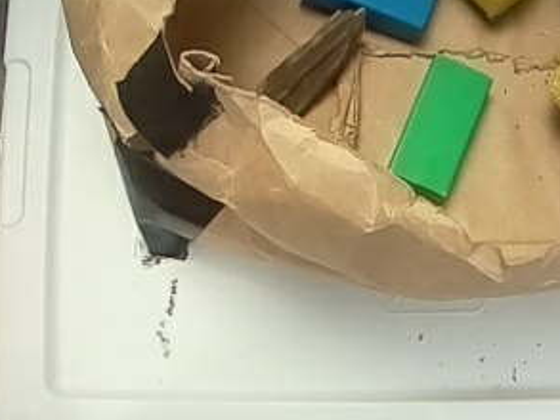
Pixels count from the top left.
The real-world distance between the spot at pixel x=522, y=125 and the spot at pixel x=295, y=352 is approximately 15cm.
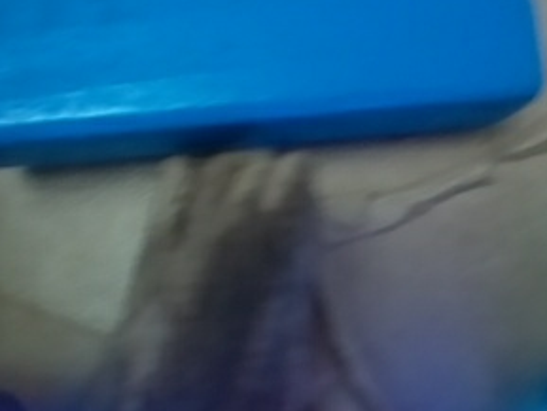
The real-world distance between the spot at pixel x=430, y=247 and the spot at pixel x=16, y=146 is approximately 5cm.
